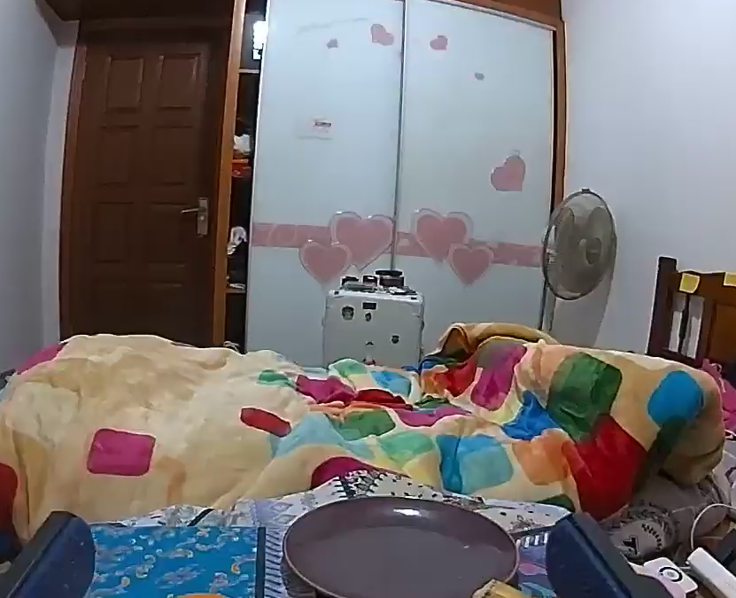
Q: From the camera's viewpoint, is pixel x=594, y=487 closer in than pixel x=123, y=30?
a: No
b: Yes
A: b
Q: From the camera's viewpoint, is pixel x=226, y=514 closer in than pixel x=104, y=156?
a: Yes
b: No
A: a
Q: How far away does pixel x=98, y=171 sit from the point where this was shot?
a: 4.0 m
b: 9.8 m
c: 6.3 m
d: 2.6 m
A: d
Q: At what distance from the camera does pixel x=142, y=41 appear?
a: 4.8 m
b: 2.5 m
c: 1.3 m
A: b
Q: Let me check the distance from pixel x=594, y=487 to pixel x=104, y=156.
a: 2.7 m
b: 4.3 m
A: a
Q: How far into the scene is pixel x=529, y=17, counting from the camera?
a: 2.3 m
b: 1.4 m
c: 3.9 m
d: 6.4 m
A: a
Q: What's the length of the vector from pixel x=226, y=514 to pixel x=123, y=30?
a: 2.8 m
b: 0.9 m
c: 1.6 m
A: a
